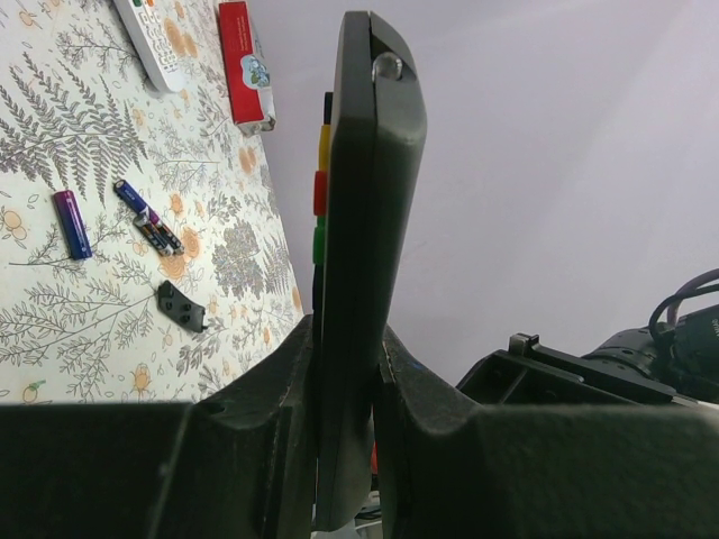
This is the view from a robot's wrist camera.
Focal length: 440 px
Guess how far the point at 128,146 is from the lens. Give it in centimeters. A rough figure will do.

35 cm

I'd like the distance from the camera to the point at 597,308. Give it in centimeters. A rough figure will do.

75 cm

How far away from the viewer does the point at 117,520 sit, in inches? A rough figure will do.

1 in

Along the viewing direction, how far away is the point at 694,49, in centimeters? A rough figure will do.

68 cm

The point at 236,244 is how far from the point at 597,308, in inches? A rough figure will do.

24 in

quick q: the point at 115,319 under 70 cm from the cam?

Yes

